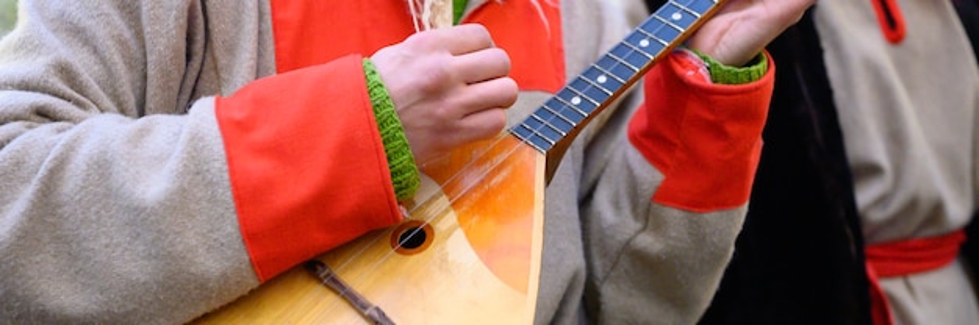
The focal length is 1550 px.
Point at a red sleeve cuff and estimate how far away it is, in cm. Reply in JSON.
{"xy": [305, 163], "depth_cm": 124.2}
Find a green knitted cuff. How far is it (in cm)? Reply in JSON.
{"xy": [391, 136], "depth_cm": 126.8}
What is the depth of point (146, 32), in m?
1.327
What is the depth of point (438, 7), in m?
1.419
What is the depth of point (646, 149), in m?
1.520
